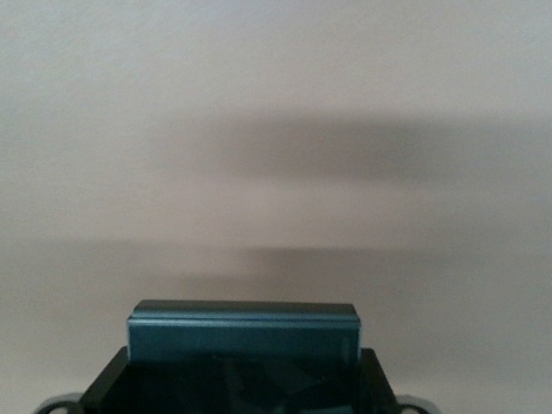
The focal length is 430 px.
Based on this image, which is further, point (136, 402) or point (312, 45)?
point (312, 45)

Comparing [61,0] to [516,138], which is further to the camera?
[516,138]

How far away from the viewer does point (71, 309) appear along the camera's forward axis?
9.33 inches

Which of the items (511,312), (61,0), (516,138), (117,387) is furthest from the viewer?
(511,312)

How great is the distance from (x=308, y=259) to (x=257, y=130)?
74 millimetres

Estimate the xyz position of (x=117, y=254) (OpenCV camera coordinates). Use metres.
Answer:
(-0.084, 0.025, 0.229)

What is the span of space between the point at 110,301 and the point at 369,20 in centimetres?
19.5

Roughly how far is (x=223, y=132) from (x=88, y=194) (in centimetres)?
7.6

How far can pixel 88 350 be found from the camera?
0.244 m

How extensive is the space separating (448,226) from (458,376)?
0.325 feet

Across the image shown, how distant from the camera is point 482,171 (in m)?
0.219

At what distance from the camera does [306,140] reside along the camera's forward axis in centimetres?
21.2

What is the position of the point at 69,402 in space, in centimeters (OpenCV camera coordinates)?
(-5.6, 5.3, 11.6)

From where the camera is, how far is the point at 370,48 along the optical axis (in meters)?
0.200

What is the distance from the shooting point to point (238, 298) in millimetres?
239

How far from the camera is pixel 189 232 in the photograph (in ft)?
0.741

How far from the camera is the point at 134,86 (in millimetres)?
203
